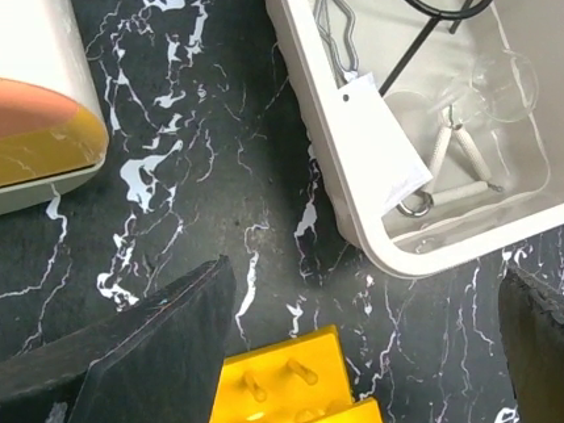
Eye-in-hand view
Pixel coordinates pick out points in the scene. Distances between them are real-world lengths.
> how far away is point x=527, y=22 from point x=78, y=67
Close to 31.9 cm.
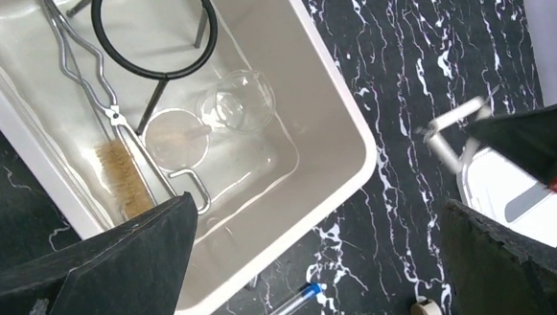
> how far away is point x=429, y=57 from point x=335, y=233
Close to 28.8 cm.
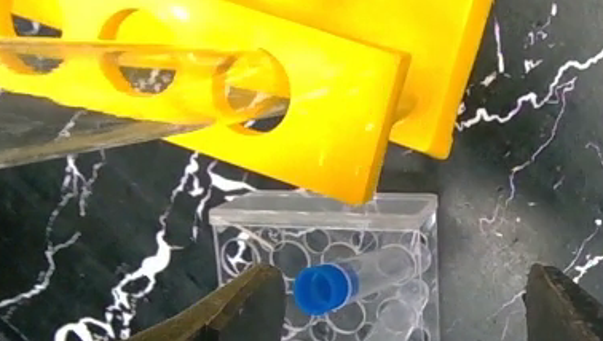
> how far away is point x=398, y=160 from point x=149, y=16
Close to 10.8 cm.
